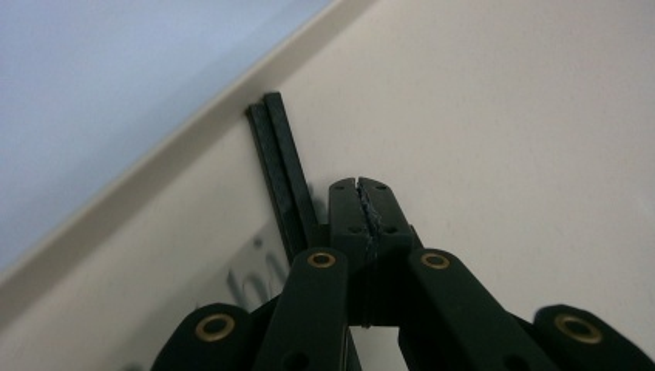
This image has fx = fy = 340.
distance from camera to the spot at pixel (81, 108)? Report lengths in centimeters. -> It's about 11.7cm away.
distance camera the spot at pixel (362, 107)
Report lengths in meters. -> That's 0.134m.
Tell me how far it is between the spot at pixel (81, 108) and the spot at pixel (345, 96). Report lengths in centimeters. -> About 9.5cm.
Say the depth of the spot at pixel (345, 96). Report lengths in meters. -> Close to 0.134m.
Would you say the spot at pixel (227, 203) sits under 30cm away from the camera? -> yes
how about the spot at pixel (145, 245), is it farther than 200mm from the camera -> no
